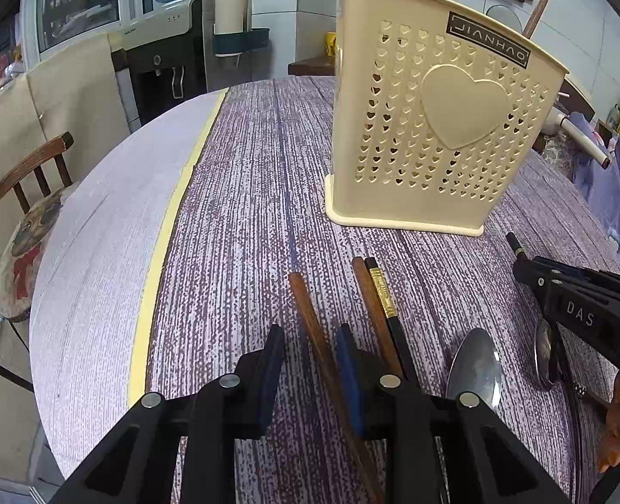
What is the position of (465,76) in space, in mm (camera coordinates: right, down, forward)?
(76, -88, 92)

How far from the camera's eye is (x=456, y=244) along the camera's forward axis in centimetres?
17.3

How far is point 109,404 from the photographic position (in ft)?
0.30

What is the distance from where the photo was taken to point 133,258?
6.00 inches

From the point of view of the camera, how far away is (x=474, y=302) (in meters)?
0.14

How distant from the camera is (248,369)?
0.08 meters

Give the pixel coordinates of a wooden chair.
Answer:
(35, 170)

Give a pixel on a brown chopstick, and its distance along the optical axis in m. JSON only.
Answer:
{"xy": [306, 307], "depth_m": 0.136}

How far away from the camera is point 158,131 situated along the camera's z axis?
0.29 meters

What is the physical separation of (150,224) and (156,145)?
0.15 meters

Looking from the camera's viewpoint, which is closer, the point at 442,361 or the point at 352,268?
the point at 442,361

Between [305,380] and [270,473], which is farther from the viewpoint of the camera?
[305,380]

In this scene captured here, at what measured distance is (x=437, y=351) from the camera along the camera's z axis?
122 millimetres

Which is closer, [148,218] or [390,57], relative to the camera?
[390,57]

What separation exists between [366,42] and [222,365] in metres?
0.16

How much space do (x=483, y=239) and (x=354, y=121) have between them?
14.1cm

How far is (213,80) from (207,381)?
753mm

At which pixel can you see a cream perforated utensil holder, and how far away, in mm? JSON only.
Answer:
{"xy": [439, 118], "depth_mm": 113}

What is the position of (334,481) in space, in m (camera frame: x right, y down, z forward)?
(0.011, 0.097, 0.080)

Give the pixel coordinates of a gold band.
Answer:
[382, 293]

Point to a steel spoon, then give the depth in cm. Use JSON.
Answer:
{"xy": [475, 367], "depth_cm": 9.7}

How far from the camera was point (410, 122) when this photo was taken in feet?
0.39
